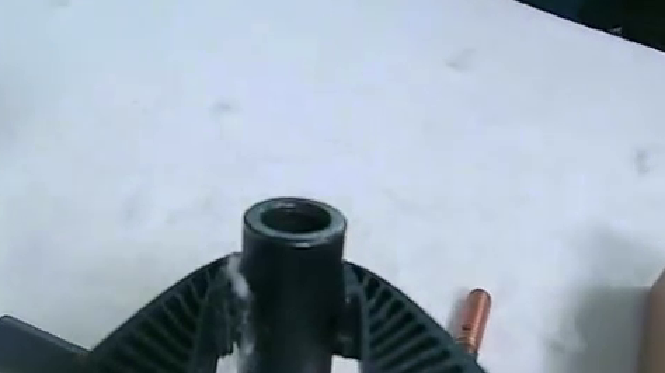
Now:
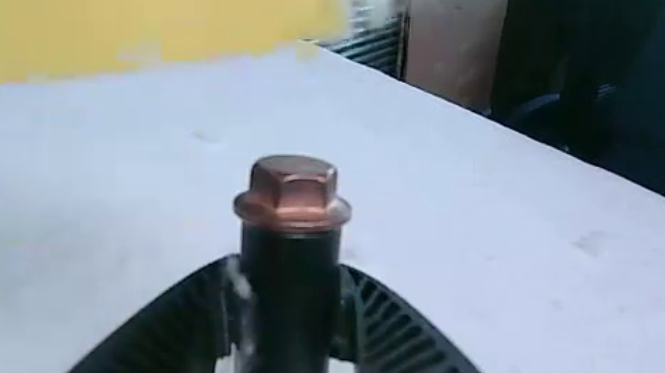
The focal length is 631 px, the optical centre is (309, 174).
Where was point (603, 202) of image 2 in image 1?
[476, 20]
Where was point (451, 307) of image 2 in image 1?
[329, 143]
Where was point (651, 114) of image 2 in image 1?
out of view
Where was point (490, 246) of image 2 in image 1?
[366, 78]
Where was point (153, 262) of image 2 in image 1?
[15, 144]
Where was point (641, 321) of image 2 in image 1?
[509, 129]
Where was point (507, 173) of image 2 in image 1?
[382, 2]
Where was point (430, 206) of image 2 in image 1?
[305, 47]
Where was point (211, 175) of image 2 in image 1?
[68, 44]
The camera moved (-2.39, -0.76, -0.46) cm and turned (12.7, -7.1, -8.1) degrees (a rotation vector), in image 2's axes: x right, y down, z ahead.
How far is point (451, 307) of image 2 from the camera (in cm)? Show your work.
Match in image 1: (329, 143)
Lens distortion: small
With the camera's turn undone = (329, 143) rotated by (-12.7, 7.1, 8.1) degrees = (403, 293)
Disparity in x = 403 − 451 = -48 px
Pixels from centre = 403 − 309 = 94 px
Depth = (focal length × move right − pixels from centre × move ahead) ÷ disparity = (631 × (-2.39) − 94 × (-0.46)) ÷ (-48) = (-1508.09 − (-43.24)) ÷ (-48) = -1464.85 ÷ (-48) = 30.5 cm
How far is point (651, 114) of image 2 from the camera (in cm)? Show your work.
Match in image 1: out of view, so can't triangulate
Depth ≈ 45.8 cm
